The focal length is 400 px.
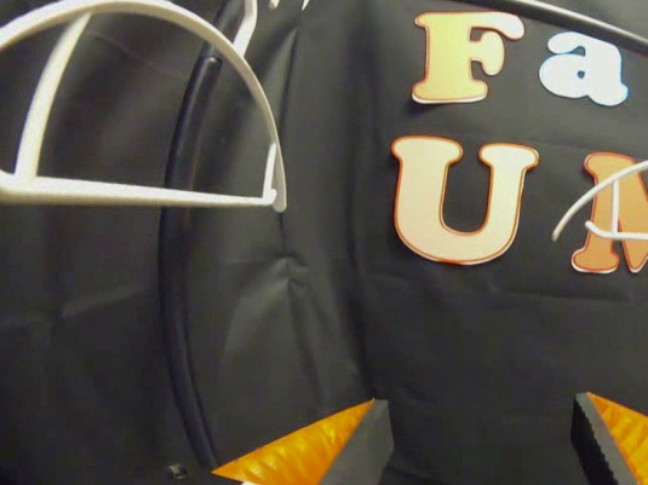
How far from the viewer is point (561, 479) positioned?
75.0 cm

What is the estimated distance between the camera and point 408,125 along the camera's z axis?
0.89 metres

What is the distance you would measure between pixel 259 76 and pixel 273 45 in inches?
4.91

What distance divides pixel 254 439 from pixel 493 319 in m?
0.66

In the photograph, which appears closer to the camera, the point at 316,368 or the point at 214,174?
the point at 214,174

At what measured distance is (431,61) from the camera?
2.841ft

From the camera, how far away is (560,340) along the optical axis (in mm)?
740

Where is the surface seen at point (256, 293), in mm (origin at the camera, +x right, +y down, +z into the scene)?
(-165, 131, 900)

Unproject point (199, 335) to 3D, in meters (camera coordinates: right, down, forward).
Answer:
(-0.277, 0.212, 0.768)

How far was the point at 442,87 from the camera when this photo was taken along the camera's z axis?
85.4 centimetres

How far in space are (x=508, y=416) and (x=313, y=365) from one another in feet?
1.69

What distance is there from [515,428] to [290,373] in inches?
23.17

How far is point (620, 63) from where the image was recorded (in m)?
0.66

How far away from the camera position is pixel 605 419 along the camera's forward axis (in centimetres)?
9.6

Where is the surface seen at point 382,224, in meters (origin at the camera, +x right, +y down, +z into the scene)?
(0.140, -0.049, 0.928)

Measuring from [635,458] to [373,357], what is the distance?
92.9 centimetres

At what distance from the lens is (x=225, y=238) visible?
84.0 cm

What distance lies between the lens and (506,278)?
78.9 centimetres

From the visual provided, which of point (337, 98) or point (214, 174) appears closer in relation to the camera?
point (214, 174)

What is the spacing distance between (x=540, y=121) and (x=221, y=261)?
80.7 centimetres
